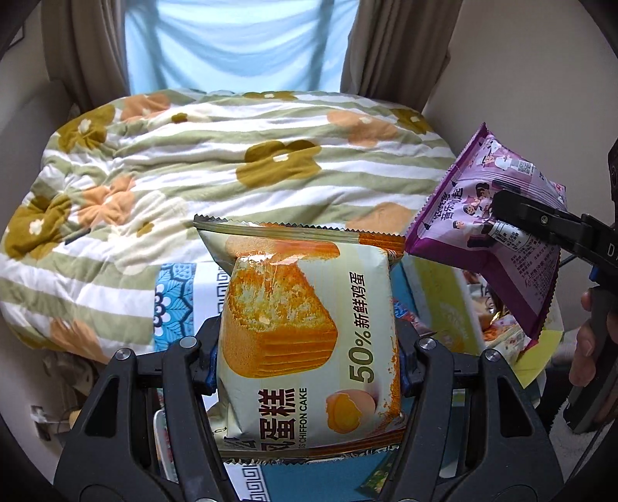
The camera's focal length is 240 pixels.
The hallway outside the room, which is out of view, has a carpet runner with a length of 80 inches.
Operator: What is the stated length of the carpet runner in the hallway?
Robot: The stated length of the carpet runner is 80 inches.
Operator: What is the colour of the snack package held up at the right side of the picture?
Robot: The package at the right is purple.
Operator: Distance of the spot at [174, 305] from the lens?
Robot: Relative to the camera, the spot at [174, 305] sits at a depth of 30.3 cm.
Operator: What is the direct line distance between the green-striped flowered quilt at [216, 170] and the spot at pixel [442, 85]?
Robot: The Euclidean distance from the green-striped flowered quilt at [216, 170] to the spot at pixel [442, 85] measures 132.6 cm.
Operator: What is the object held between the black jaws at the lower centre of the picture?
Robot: It is a packaged chiffon cake in a sealed wrapper.
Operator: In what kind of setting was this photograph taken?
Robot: The photograph was taken indoors in what appears to be a bedroom.
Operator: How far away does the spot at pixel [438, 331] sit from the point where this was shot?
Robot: Seen from the camera, the spot at pixel [438, 331] lies at a depth of 28.6 cm.
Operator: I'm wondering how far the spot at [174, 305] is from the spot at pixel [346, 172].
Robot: The real-world distance between the spot at pixel [346, 172] and the spot at [174, 305] is approximately 62.7 cm.
